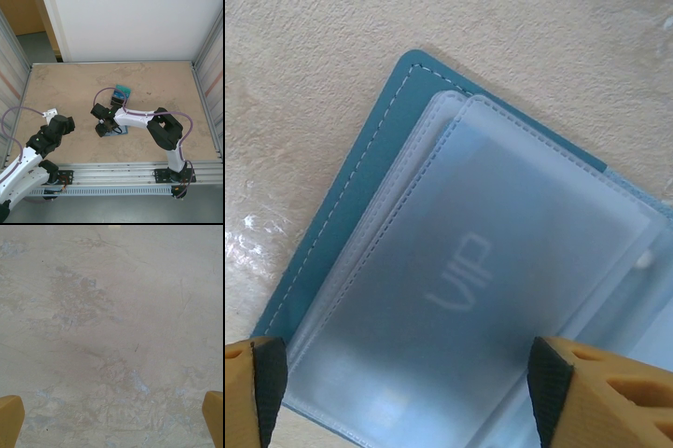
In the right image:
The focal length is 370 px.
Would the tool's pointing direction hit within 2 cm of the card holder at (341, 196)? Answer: no
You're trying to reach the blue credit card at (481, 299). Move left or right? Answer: right
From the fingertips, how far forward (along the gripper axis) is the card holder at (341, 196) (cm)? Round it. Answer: 2 cm
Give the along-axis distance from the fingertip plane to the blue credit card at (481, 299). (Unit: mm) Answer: 8 mm
